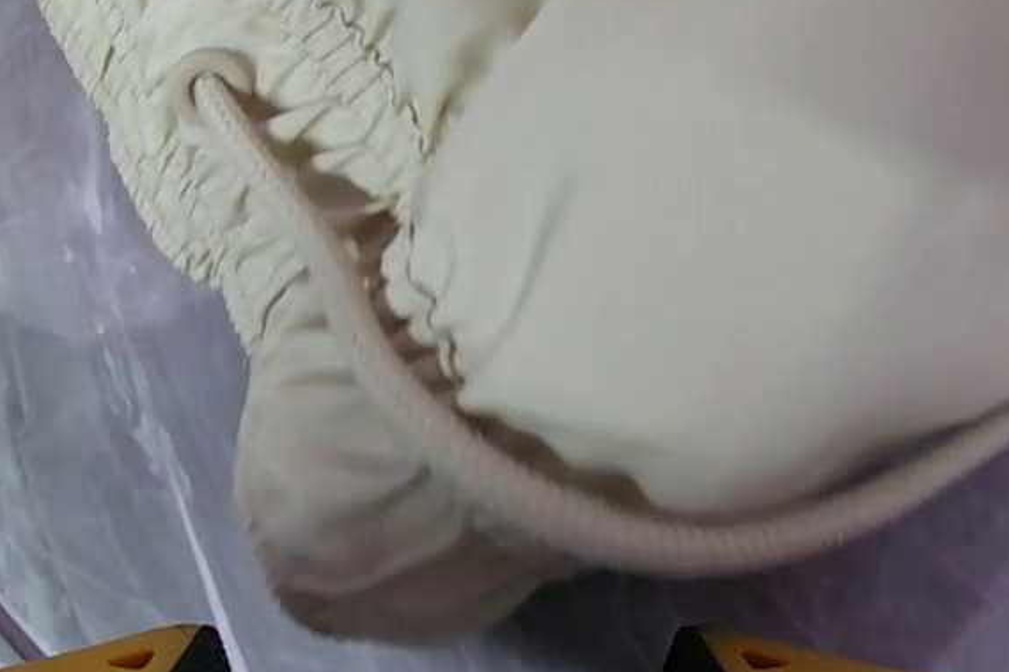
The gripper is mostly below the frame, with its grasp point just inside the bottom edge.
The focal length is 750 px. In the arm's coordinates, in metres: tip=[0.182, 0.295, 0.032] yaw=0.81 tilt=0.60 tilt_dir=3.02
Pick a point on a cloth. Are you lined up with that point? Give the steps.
Cloth: at (690, 85)
Going straight down, the gripper lands at: (520, 595)
Gap right in the picture: about 0.029 m
Gap up in the picture: about 0.066 m
Picture right, in the arm's axes = (cos(yaw), sin(yaw)) = (cos(0.81), sin(0.81)) = (0.689, 0.724)
Picture up, in the arm's axes = (-sin(yaw), cos(yaw)) = (-0.724, 0.689)
Move = gap right * picture right + gap up * picture up = 0.029 * (0.689, 0.724) + 0.066 * (-0.724, 0.689) = (-0.028, 0.066) m
Target = tip + move = (0.182, 0.295) + (-0.028, 0.066) = (0.154, 0.361) m
Distance to move = sqrt((-0.028)^2 + 0.066^2) = 0.072 m
Lined up (within 0.02 m)? 0.072 >= 0.02, so no
